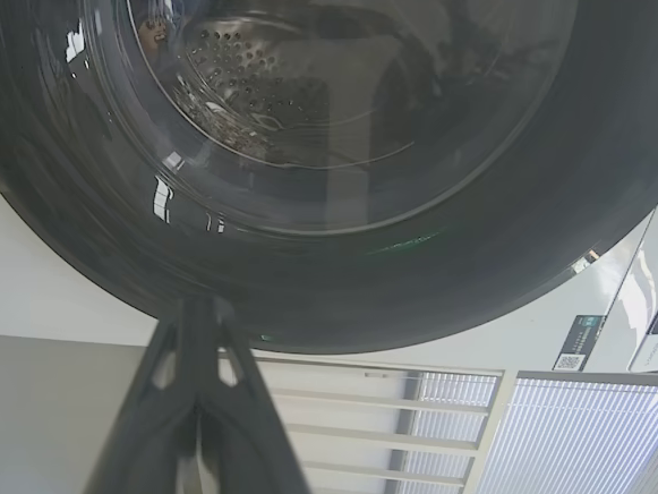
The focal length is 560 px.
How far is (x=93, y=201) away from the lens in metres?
0.350

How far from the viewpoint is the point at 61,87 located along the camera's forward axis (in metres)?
0.314

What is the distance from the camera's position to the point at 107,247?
1.201 feet

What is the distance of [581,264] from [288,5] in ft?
0.817

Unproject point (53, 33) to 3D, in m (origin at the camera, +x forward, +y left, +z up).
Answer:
(0.297, 0.162, 0.128)

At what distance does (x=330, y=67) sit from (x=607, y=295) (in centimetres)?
26.8

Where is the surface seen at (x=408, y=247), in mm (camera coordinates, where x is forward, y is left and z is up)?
(395, -52, 0)

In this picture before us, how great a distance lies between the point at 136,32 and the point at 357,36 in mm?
140

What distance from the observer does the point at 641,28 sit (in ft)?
1.016

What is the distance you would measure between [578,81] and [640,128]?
41 millimetres

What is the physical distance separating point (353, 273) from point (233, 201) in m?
0.098

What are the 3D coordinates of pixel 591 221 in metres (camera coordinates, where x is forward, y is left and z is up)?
(0.367, -0.154, 0.016)

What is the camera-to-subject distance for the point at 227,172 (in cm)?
38.8

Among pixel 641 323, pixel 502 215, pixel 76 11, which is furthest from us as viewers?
pixel 641 323

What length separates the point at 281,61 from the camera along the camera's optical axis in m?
0.351

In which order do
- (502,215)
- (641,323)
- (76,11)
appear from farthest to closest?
(641,323) → (502,215) → (76,11)

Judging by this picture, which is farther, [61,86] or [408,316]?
[408,316]

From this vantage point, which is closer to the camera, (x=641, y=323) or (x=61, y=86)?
(x=61, y=86)

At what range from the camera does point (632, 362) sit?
0.502 m

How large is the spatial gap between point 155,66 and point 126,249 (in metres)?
0.128

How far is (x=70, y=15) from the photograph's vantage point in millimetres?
301

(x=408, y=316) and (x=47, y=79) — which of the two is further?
(x=408, y=316)

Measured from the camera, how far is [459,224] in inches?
15.30
